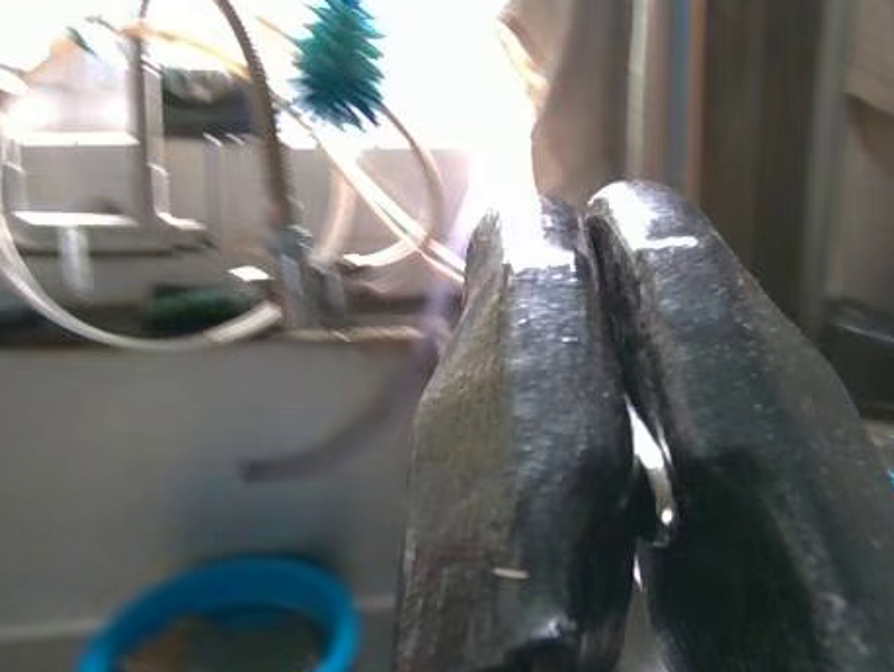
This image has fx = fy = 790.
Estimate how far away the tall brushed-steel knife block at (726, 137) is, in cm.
39.5
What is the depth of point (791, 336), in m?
0.066
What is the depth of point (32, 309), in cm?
54.2
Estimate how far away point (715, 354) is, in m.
0.062
